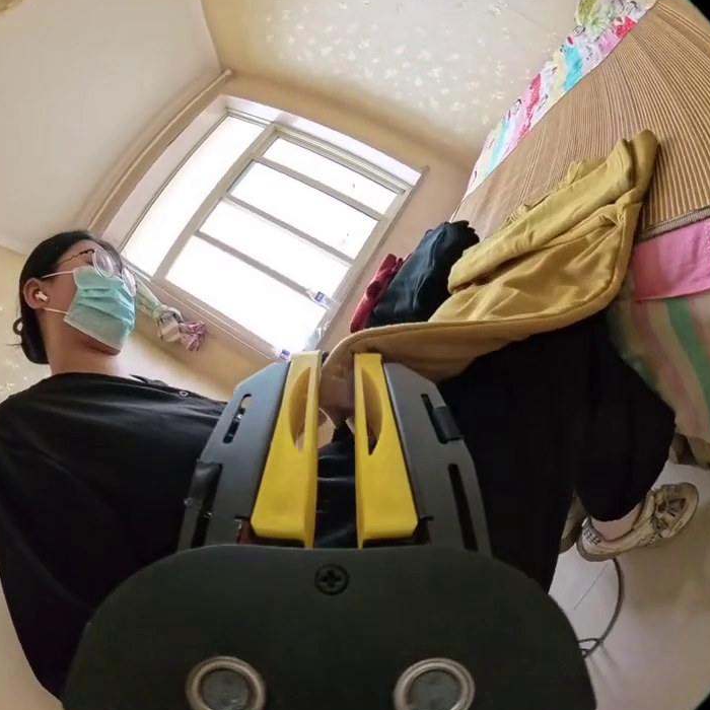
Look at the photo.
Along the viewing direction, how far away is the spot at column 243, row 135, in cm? around 191.2 cm
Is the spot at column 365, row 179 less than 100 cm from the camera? no
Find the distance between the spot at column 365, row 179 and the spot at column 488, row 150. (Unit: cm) around 101.0 cm
